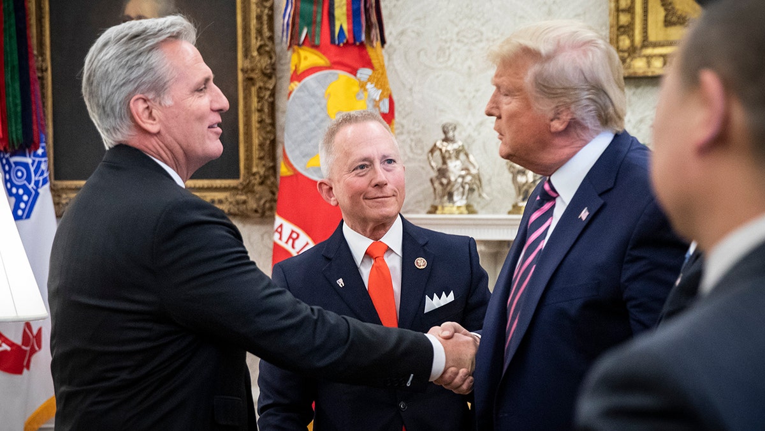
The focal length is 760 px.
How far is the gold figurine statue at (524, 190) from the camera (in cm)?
466.8
